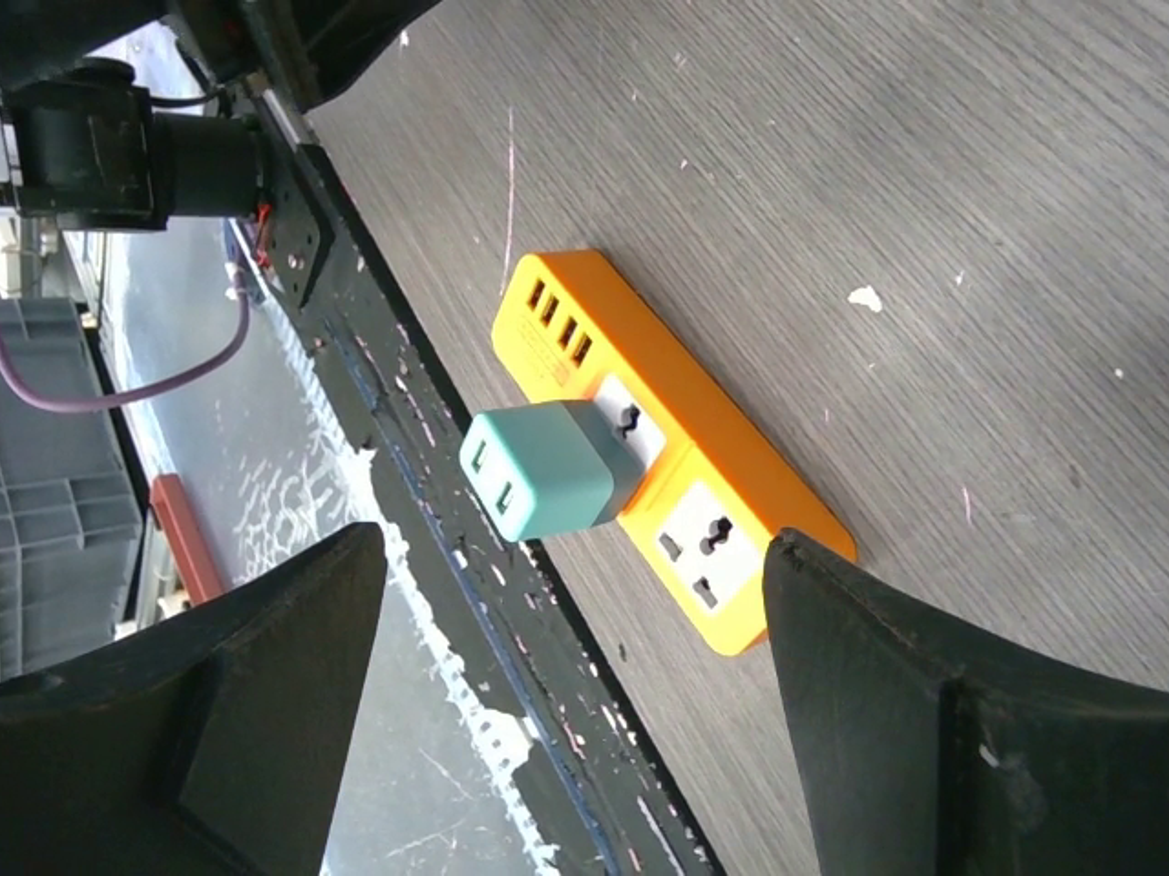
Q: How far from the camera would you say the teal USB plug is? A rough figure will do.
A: 246 mm from the camera.
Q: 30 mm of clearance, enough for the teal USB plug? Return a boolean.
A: false
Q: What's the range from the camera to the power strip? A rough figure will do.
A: I'd estimate 281 mm.
